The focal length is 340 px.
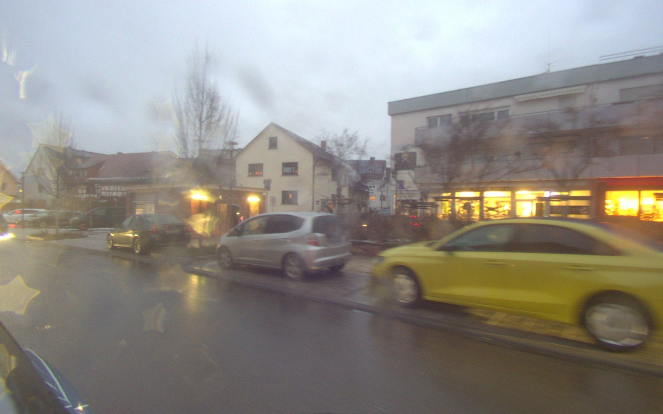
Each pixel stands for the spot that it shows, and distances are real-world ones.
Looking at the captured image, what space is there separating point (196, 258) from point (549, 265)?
29.7ft

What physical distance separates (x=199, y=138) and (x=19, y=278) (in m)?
5.74

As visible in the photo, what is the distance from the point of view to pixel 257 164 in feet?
112

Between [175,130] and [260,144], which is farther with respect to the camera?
[260,144]

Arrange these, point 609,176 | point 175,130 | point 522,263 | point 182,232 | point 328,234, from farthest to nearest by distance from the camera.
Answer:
point 609,176 → point 182,232 → point 175,130 → point 328,234 → point 522,263

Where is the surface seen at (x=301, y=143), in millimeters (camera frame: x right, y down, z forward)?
(-2540, -6241, 35171)

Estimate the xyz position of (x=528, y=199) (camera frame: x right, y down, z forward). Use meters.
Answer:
(13.41, -0.38, 22.89)

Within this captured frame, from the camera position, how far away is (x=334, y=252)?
770 centimetres

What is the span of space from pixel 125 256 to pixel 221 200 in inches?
206

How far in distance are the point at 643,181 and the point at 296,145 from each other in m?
24.8

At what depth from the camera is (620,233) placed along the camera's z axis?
12.7 feet

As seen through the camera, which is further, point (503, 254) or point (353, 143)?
point (353, 143)

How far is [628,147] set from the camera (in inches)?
780

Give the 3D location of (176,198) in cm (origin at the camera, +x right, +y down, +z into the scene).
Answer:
(-818, -39, 1881)

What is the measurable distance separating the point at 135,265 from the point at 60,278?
231 cm

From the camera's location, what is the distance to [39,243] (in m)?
17.9

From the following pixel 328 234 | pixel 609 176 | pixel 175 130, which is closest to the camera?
pixel 328 234

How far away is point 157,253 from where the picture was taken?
11520 mm

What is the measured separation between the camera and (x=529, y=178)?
70.3 ft

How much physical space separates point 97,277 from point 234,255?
3152 mm

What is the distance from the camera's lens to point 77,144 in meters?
20.2

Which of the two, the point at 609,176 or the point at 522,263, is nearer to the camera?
the point at 522,263

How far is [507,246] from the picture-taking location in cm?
449
